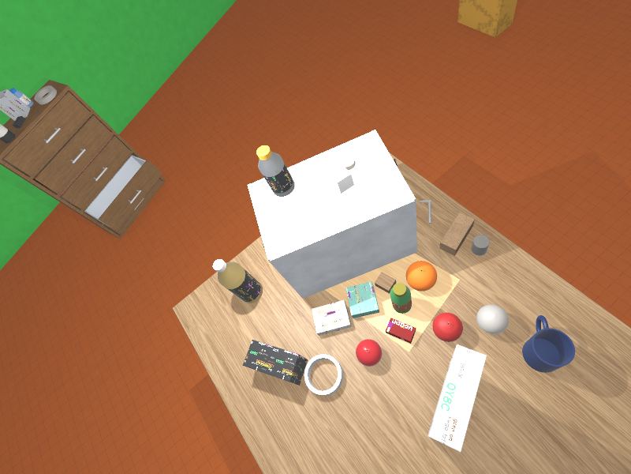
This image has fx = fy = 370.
In terms of distance to the camera, between the box located at x=457, y=234 and the bottle located at x=274, y=171 the larger belongs to the box.
In terms of distance to the camera, between the point at x=365, y=166 and the point at x=467, y=200 the larger belongs to the point at x=467, y=200.
In terms of distance to the camera, between the point at x=199, y=268 and the point at x=561, y=344 the larger belongs to the point at x=199, y=268.
In terms of distance to the camera, between the point at x=270, y=256 and the point at x=608, y=200 the larger belongs to the point at x=608, y=200.
Relative to the camera, the point at x=409, y=83 sits at a depth of 251cm.
